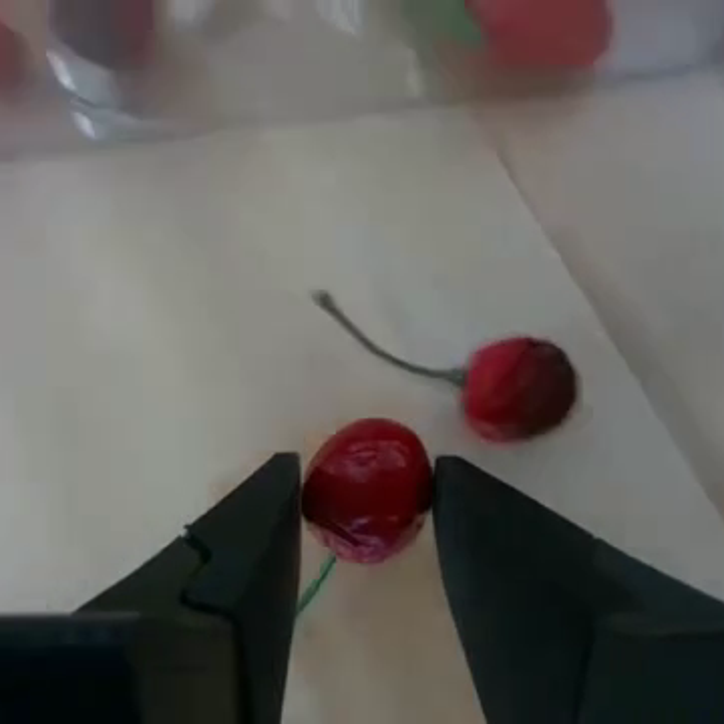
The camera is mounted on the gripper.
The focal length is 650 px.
In reality, the red berry near (519, 379) is 2.0 cm wide.
For the red cherry near (369, 481), the width is 2.3 cm.
In camera coordinates, the red berry near (519, 379) has a depth of 11.6 cm.
The distance between the lens and the red cherry near (369, 481) is 10.2 cm.
The stem near (453, 375) is at a depth of 13.4 cm.
